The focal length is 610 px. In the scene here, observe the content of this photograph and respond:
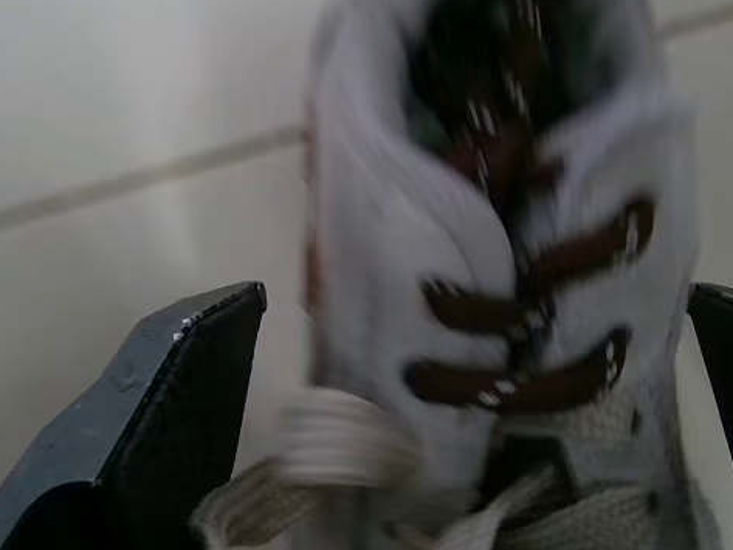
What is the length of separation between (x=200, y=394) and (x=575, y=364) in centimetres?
4.5

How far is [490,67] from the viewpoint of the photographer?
88mm

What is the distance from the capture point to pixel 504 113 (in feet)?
0.28

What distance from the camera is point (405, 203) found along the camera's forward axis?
0.246 feet

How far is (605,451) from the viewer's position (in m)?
0.07

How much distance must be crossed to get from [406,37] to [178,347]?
53 millimetres

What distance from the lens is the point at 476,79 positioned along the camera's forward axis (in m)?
0.09

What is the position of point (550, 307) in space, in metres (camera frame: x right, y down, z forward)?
(0.022, 0.004, 0.072)

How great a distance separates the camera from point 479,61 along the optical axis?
8.9 cm

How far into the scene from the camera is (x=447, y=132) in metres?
0.09

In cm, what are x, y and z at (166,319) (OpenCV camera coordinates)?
(-2.5, 0.6, 7.8)

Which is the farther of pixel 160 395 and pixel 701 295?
pixel 701 295

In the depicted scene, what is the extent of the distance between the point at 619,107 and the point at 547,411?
42mm

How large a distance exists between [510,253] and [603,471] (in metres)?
0.03

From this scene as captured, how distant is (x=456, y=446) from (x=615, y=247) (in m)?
0.03

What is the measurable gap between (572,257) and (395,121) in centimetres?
2.9

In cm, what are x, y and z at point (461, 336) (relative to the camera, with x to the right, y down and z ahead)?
(1.1, 0.7, 7.4)

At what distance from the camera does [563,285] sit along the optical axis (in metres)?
0.07

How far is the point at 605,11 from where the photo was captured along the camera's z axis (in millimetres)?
88
